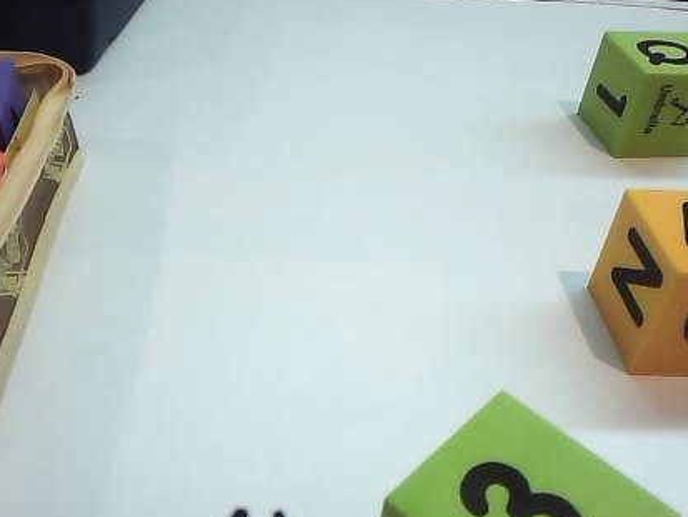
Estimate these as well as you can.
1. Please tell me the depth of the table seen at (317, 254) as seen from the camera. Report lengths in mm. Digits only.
324
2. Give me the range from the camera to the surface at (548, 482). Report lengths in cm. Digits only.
18.5
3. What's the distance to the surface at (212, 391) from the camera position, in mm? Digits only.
261
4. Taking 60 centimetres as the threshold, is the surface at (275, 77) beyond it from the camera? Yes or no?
No
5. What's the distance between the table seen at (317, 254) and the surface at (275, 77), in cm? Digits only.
16.6
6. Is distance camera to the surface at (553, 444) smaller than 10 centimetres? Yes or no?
No
